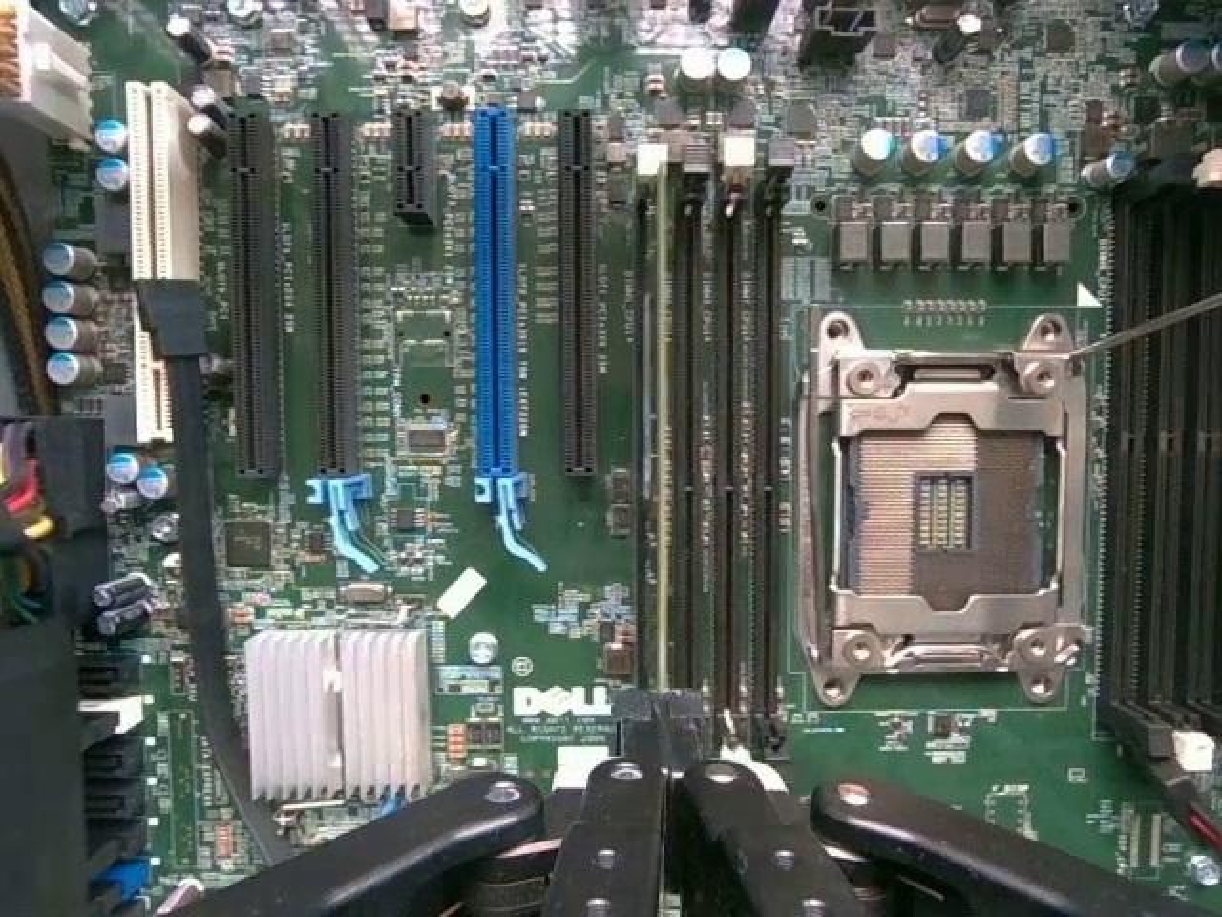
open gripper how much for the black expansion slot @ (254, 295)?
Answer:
1.2 cm.
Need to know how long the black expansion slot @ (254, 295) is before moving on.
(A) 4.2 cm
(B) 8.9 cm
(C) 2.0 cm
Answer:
(B)
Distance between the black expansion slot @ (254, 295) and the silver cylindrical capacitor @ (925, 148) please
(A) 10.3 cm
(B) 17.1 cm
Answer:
(B)
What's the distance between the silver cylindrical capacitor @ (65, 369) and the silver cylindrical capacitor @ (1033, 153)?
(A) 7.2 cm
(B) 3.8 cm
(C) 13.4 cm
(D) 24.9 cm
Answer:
(D)
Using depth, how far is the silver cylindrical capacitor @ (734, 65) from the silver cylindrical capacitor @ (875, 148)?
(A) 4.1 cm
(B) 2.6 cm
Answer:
(A)
